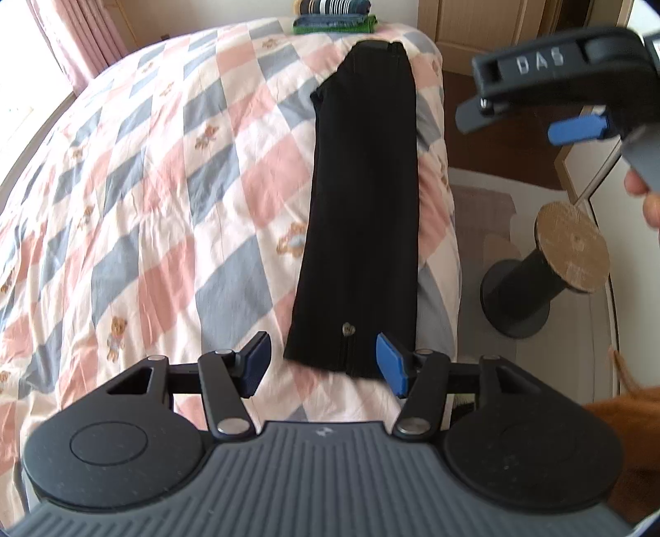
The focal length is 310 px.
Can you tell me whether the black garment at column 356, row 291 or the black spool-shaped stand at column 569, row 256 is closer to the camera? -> The black garment is in front.
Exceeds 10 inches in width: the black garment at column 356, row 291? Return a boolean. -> False
